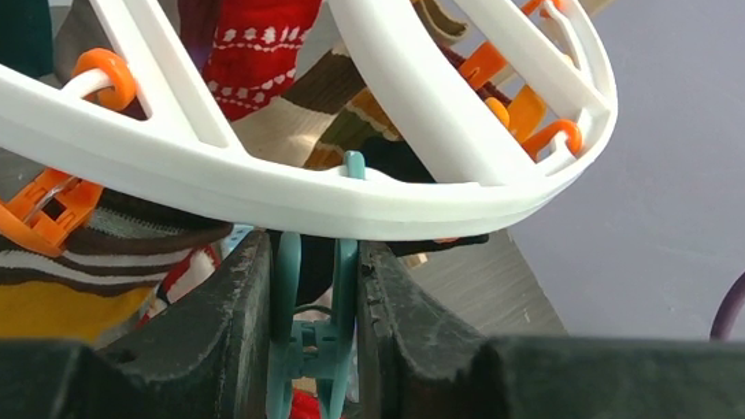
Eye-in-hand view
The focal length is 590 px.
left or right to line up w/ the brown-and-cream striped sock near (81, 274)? left
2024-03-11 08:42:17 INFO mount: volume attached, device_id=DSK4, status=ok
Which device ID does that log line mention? The device ID is DSK4.
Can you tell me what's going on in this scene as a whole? A white plastic hanging rack with orange and teal clips fills much of the view, with colourful patterned and striped fabric items around it. Dark gripper fingers reach in from the bottom on either side of a teal clip. A grey floor and a plain pale wall are visible behind.
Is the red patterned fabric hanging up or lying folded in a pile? It is hanging up.
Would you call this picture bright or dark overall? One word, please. Bright
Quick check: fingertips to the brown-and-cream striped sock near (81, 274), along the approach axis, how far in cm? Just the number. 1.2
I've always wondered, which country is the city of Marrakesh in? Marrakesh is in Morocco.
